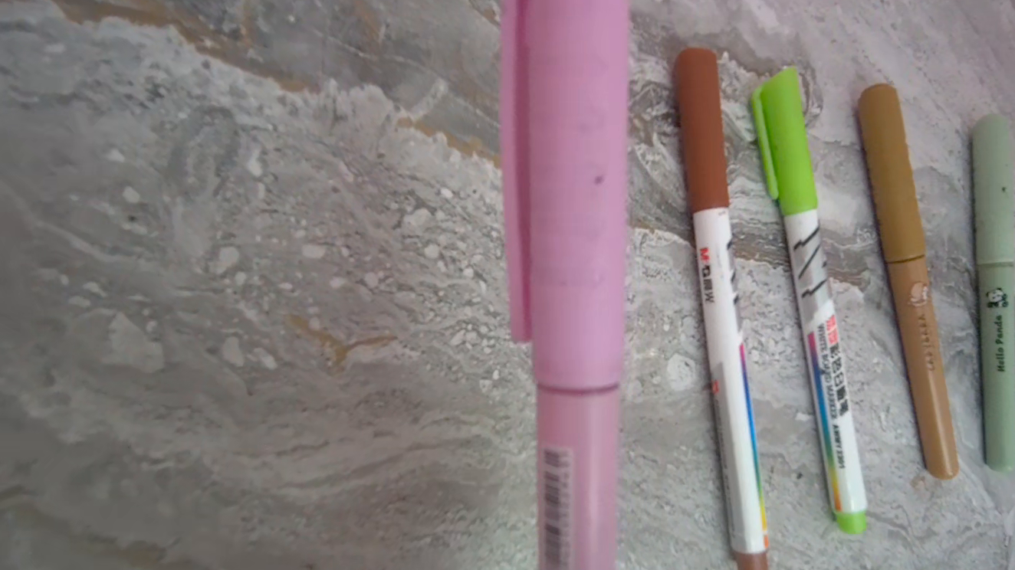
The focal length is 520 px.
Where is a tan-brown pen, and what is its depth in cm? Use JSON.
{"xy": [883, 129], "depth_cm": 18.1}
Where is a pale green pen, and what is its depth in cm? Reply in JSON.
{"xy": [995, 244], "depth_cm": 21.2}
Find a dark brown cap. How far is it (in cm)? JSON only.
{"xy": [699, 93], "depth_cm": 14.6}
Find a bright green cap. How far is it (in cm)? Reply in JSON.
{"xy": [776, 96], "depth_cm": 16.0}
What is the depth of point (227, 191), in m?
0.10
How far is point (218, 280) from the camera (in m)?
0.10
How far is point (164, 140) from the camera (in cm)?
9.8
